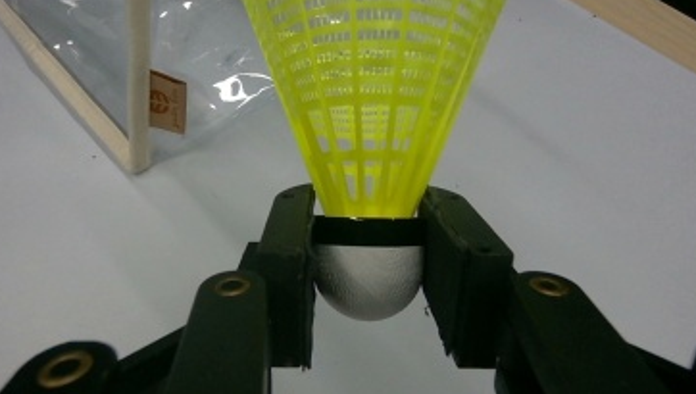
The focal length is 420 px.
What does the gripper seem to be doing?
It seems to be picking up or moving an item that it holds between its two jaws.
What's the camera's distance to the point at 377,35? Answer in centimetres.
7.9
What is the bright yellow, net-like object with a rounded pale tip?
It is a badminton shuttlecock.
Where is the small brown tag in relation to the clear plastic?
The small brown tag is on the edge of the clear plastic, next to the pale frame.
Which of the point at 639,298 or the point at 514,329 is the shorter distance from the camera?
point at 514,329
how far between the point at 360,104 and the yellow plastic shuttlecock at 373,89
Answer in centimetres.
0.4
